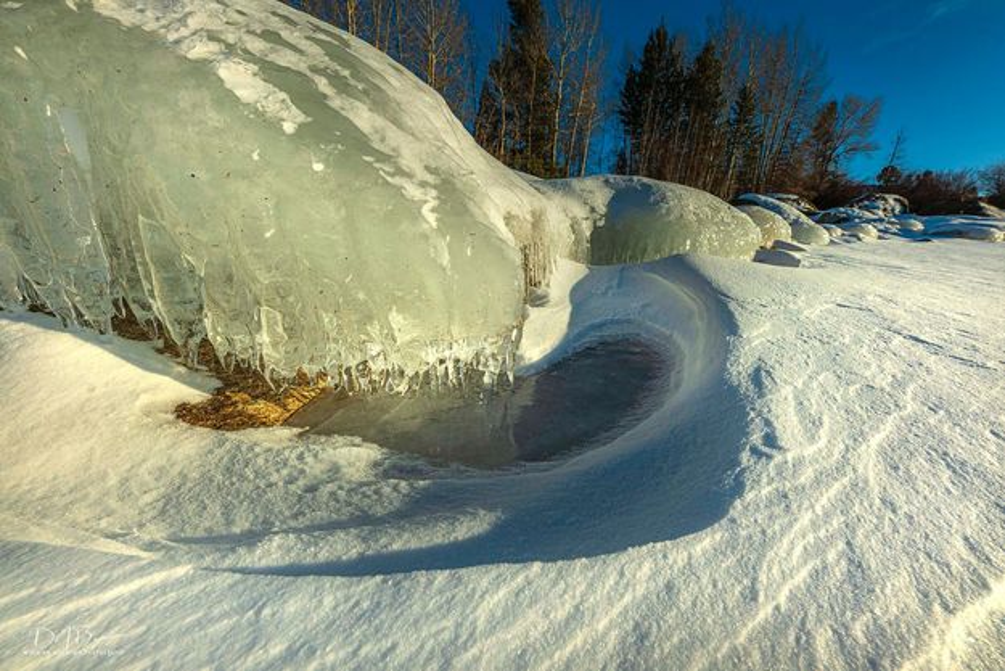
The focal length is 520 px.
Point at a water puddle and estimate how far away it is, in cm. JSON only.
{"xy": [515, 412], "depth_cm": 172.9}
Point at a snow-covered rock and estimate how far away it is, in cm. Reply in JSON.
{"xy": [650, 219], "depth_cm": 296.9}
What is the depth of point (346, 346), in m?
1.601
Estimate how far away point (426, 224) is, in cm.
160.9
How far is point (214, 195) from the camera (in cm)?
143.6
